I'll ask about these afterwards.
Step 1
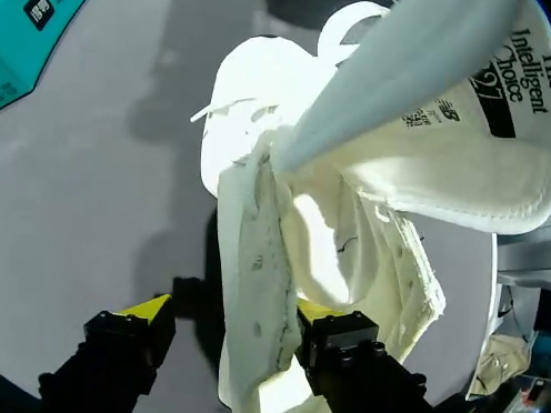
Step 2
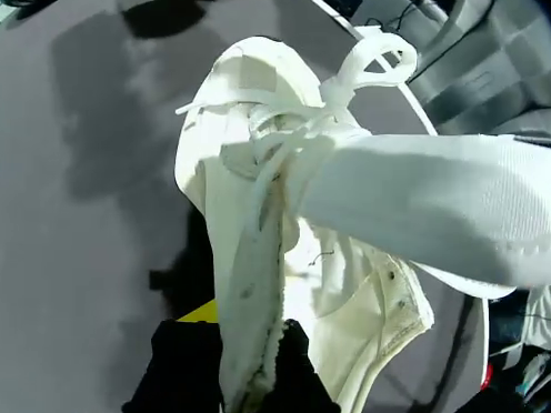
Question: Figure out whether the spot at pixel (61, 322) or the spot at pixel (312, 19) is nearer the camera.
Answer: the spot at pixel (61, 322)

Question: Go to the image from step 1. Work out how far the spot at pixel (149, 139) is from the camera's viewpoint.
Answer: 0.164 m

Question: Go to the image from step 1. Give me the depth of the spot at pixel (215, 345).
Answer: 0.147 m

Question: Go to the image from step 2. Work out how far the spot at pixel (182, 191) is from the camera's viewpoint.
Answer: 0.191 m

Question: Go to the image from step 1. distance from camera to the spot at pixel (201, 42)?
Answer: 0.191 m

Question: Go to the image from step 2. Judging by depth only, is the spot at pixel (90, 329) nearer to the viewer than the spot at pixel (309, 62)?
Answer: yes

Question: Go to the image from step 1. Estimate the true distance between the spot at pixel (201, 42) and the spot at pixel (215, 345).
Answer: 0.279 m

